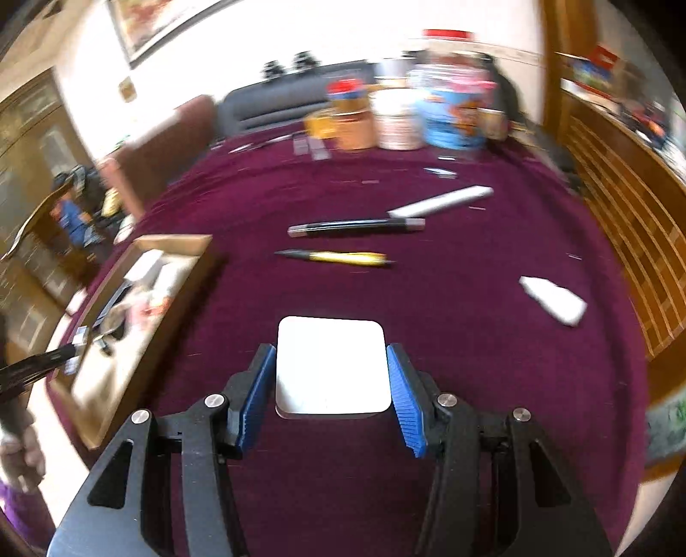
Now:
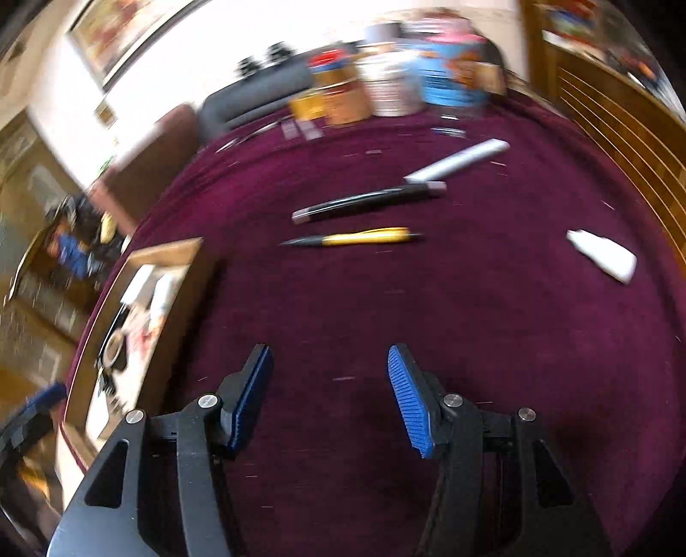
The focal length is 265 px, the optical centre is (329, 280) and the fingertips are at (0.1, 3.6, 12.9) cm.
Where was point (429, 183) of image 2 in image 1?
[408, 219]
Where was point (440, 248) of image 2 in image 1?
[409, 277]
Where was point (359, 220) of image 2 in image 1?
[345, 242]
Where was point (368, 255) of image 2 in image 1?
[346, 274]
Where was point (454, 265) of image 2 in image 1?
[416, 292]
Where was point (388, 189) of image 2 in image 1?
[374, 219]
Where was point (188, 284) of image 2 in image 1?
[194, 274]
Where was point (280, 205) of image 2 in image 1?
[279, 216]
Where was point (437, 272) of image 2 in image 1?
[403, 297]
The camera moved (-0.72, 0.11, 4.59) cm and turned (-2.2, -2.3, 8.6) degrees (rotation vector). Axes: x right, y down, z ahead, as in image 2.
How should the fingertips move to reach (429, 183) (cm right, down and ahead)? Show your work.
Same point in image 1: (408, 219)
Lens distortion: too large to triangulate
Depth by eye ~ 22.9 cm
Right of the camera ~ 9.6 cm
Down from the camera ~ -9.4 cm
Offset = (right, down, depth) - fingertips = (9.6, -9.4, 22.9) - (0.1, 3.6, 12.9) = (9.5, -13.0, 10.0) cm
Would the fingertips close on that exact spot? no
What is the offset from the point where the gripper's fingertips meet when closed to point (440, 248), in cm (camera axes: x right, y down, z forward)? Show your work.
Same point in image 1: (409, 277)
Lens distortion: too large to triangulate
Depth by eye ~ 19.9 cm
Right of the camera ~ 9.0 cm
Down from the camera ~ -2.6 cm
Offset = (right, down, depth) - fingertips = (9.0, -2.6, 19.9) - (0.1, 3.6, 12.9) = (8.9, -6.2, 7.0) cm
Would the fingertips close on that exact spot? no
